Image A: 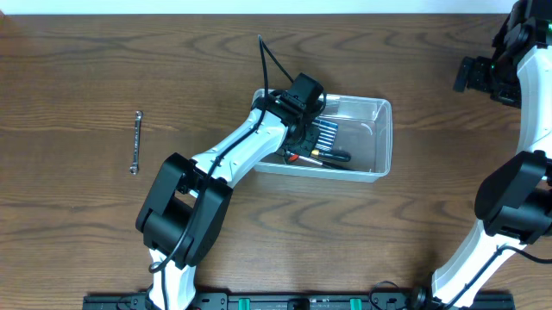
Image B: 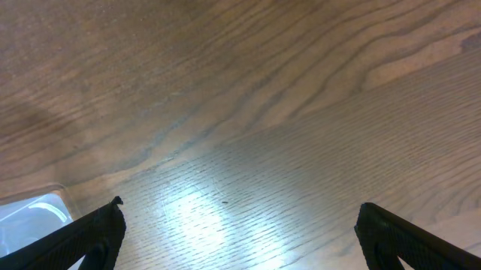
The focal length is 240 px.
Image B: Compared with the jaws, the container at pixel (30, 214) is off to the left.
